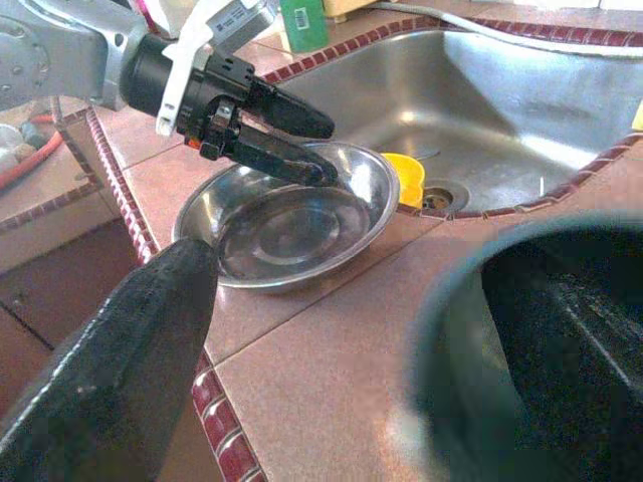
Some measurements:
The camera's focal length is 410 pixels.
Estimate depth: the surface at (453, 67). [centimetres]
57.8 centimetres
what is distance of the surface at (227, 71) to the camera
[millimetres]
248 millimetres
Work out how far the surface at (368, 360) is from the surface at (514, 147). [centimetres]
45.8 centimetres
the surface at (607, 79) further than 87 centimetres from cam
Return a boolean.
false
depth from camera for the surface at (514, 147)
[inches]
21.3 inches
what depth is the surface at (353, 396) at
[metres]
0.181 metres
